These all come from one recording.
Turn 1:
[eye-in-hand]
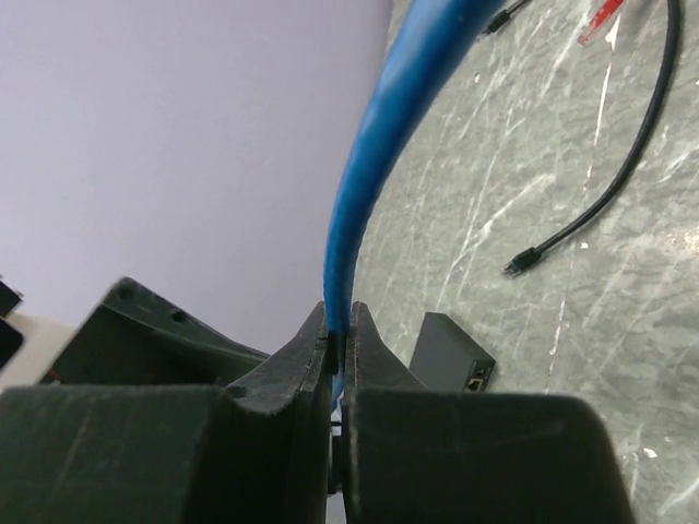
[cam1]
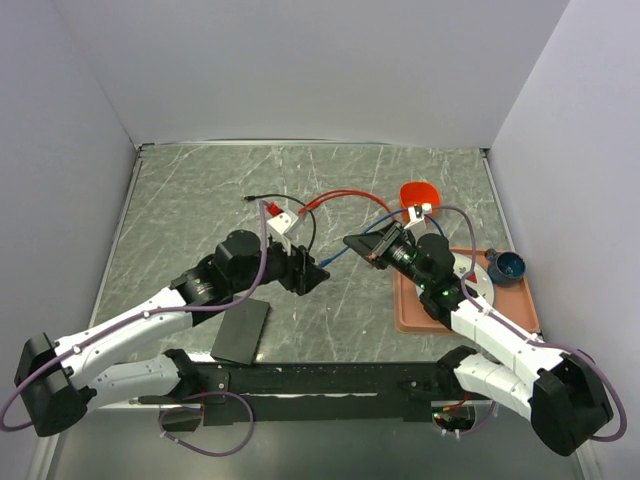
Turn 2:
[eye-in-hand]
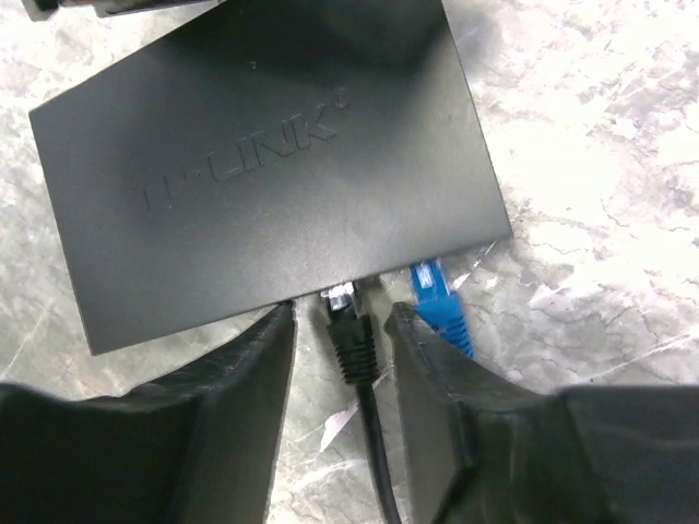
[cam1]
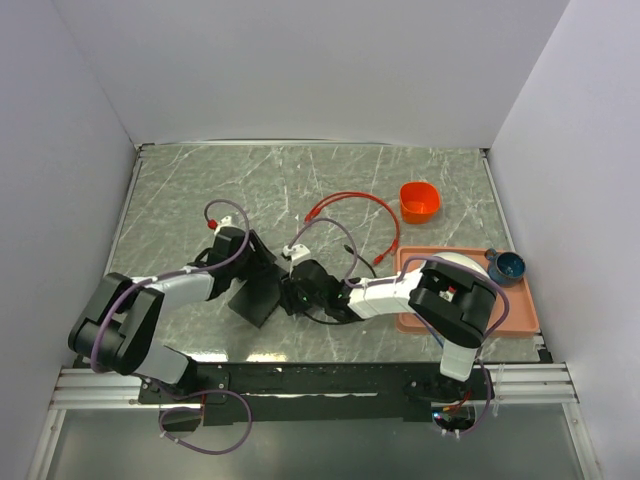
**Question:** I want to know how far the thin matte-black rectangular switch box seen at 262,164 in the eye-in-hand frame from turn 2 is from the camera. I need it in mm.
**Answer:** 137 millimeters

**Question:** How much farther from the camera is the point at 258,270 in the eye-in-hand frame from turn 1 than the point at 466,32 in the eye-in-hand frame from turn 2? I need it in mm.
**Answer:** 646 millimeters

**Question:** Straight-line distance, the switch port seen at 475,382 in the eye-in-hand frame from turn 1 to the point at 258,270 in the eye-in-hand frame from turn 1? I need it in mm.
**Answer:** 496 millimeters

